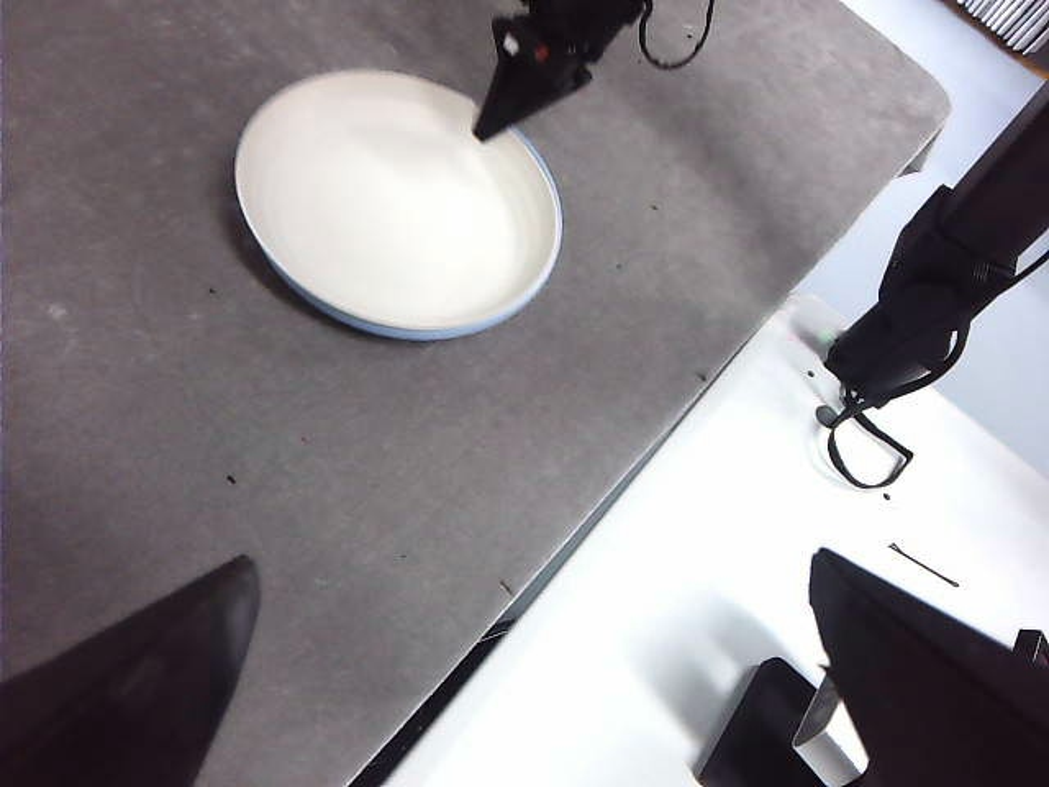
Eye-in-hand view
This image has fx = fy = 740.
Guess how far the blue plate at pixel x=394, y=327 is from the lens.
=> 45.5 cm
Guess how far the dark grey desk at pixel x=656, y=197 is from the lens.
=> 62.8 cm
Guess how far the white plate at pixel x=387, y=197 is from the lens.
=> 51.5 cm
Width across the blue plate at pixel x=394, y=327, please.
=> 21.7 cm
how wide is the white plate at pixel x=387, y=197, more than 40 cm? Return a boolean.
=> False
